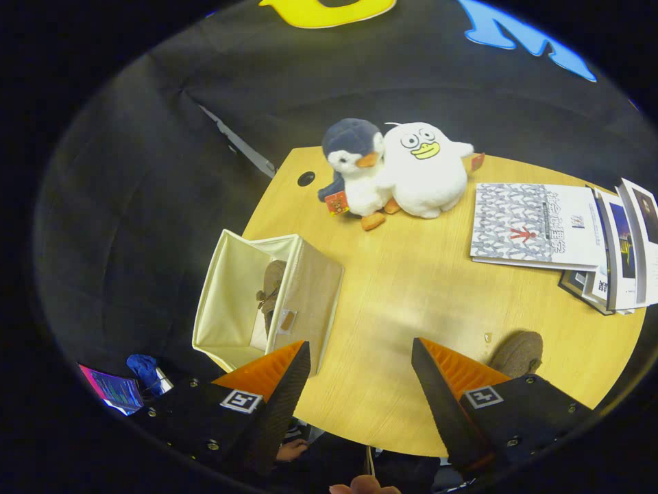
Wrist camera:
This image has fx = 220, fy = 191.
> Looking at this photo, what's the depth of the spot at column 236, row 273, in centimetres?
approx. 44.4 cm
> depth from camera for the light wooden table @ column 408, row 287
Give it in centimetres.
approx. 37.7 cm
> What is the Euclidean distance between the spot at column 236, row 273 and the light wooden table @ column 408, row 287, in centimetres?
approx. 34.4 cm
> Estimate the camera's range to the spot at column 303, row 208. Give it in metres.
approx. 0.579 m
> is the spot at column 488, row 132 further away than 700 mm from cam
no
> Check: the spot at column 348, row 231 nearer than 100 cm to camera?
yes
